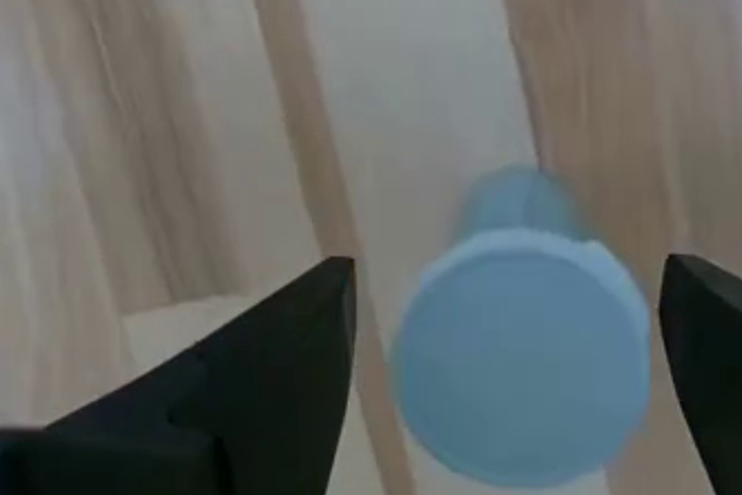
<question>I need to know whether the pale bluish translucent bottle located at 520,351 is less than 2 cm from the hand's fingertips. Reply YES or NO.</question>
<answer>NO.</answer>
